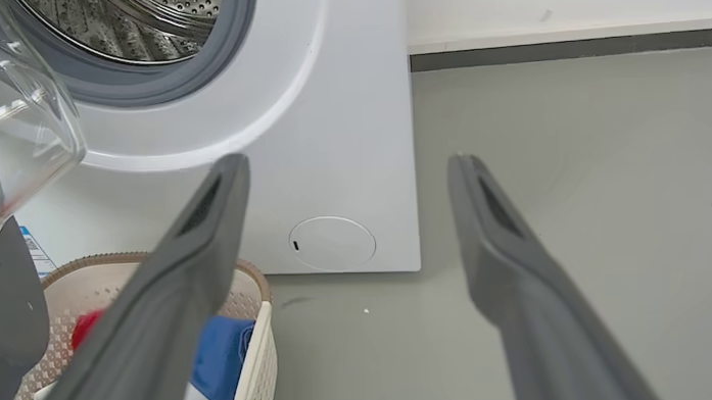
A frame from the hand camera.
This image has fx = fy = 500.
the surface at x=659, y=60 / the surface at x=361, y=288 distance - 32.4 in
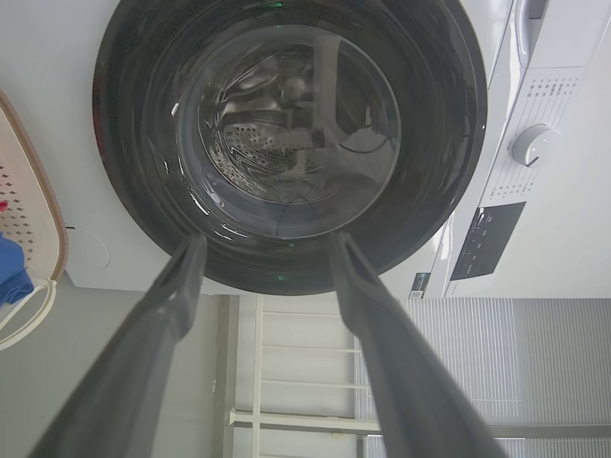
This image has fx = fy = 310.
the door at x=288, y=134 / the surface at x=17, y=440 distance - 28.6 in
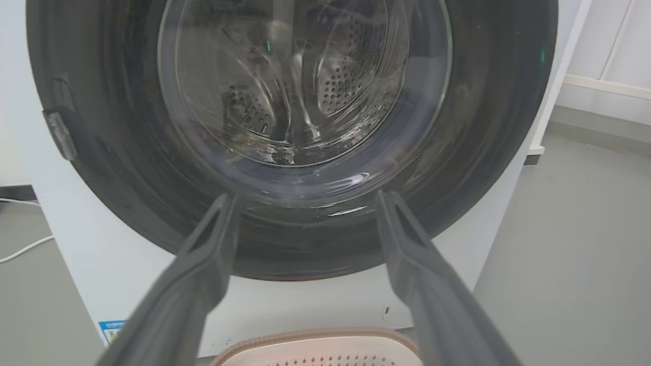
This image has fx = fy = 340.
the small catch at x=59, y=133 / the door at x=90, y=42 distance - 3.4 in
